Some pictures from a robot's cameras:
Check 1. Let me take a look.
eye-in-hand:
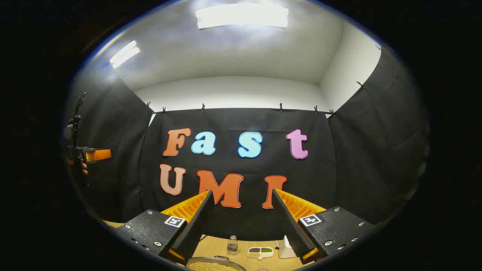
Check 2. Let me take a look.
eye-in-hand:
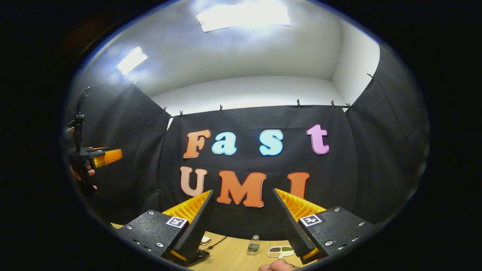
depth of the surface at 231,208 Looks like 25.0 in.
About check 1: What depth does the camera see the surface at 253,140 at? 30.2 in from the camera.
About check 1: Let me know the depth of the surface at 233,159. About 29.4 in from the camera.
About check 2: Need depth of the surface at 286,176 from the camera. 24.5 in from the camera.
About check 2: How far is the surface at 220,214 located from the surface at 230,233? Around 6.6 in, point to point.
